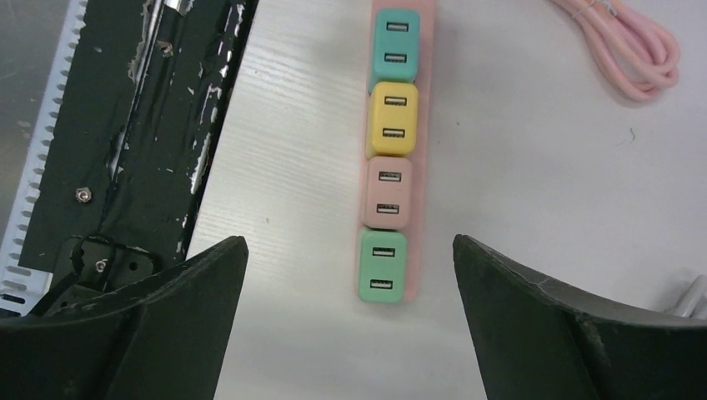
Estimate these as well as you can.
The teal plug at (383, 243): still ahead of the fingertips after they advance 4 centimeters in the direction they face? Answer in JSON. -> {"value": false}
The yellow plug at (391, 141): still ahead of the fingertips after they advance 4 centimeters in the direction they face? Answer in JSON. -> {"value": true}
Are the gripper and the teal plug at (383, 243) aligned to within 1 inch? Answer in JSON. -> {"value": false}
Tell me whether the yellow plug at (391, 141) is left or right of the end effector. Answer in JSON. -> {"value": "right"}
